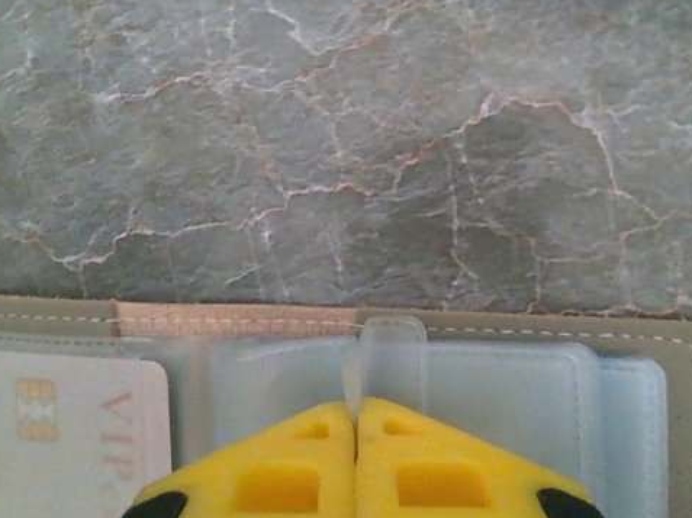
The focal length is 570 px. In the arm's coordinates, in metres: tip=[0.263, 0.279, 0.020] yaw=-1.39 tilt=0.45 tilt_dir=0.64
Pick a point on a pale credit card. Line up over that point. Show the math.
Pale credit card: pixel (41, 444)
Going straight down, the gripper lands at: (368, 411)
Offset right in the picture ≈ -0.059 m
Offset up in the picture ≈ -0.008 m
Picture right, in the arm's axes = (cos(yaw), sin(yaw)) = (cos(-1.39), sin(-1.39)) = (0.180, -0.984)
Picture up, in the arm's axes = (-sin(yaw), cos(yaw)) = (0.984, 0.180)
Move = offset right × picture right + offset up × picture up = -0.059 × (0.180, -0.984) + (-0.008) × (0.984, 0.180) = (-0.018, 0.057) m
Target = tip + move = (0.263, 0.279) + (-0.018, 0.057) = (0.245, 0.336) m
Length of the move = √((-0.018)² + 0.057²) = 0.060 m
Lined up already (within 0.02 m)? 0.060 ≥ 0.02, so no
